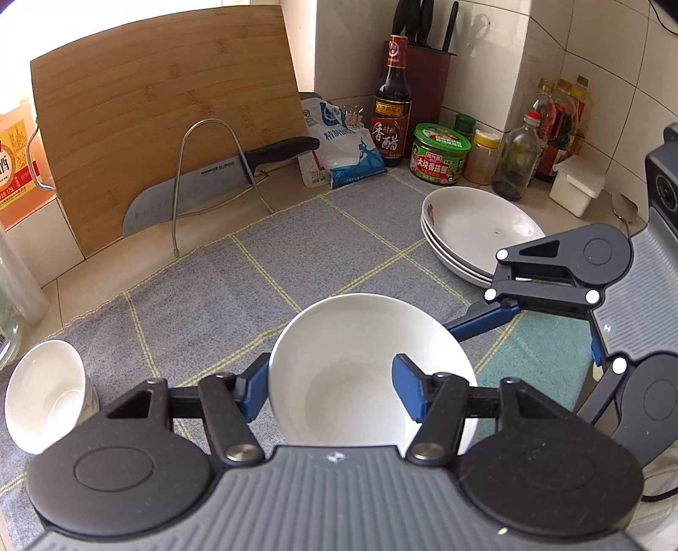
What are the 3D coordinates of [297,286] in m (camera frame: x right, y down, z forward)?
(-0.039, 0.003, 0.339)

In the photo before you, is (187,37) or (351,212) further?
(351,212)

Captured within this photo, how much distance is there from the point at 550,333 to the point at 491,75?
0.47m

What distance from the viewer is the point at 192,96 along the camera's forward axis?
305 mm

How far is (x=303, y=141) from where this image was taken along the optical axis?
41.8cm

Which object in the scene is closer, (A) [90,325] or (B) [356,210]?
(A) [90,325]

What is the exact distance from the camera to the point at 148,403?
0.08 m

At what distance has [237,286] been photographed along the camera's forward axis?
1.092 ft

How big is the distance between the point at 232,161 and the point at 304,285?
0.605 ft

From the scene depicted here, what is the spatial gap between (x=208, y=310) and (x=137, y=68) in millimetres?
293

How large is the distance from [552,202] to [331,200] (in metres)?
0.47

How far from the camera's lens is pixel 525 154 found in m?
0.44

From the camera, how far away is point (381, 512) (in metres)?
0.04

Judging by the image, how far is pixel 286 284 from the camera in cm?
34.1

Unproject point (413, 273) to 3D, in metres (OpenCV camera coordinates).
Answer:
(0.093, -0.012, 0.362)

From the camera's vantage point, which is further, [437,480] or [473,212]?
[473,212]

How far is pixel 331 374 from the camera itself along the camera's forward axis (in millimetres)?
166

